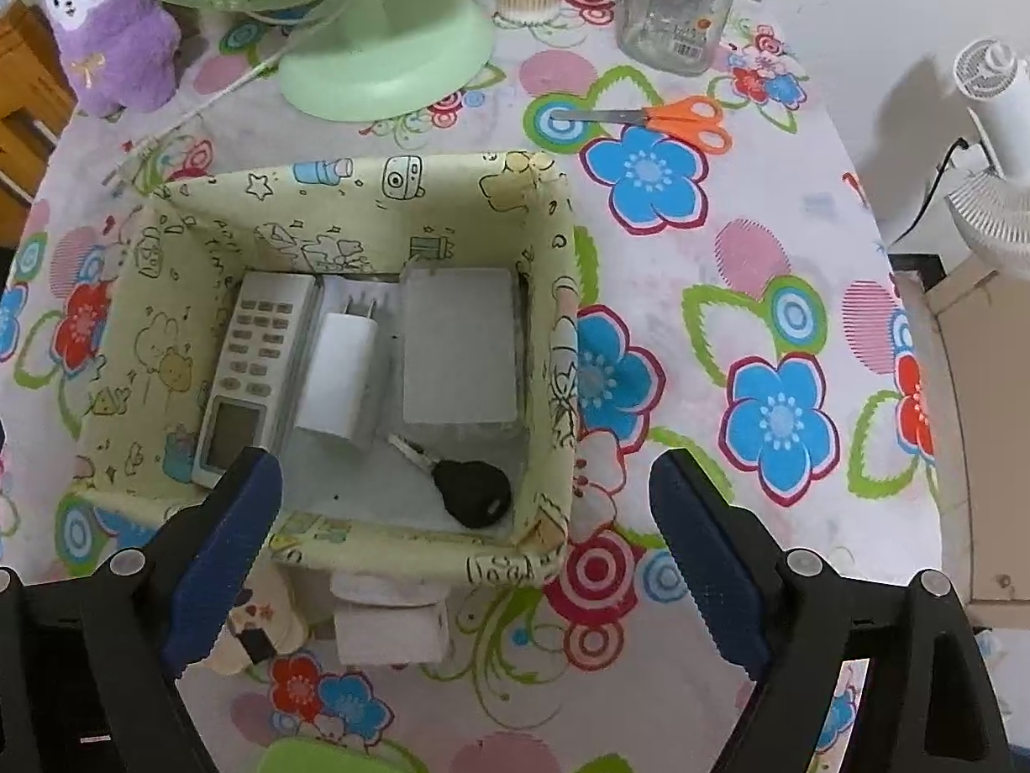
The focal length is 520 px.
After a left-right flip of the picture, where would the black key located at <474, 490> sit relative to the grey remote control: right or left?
left
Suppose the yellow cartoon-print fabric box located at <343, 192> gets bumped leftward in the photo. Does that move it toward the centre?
no
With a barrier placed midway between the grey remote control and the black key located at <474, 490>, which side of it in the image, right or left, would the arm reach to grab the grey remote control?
left
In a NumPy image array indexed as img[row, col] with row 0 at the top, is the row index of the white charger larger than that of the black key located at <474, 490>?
no
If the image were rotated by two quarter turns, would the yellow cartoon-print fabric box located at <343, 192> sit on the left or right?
right
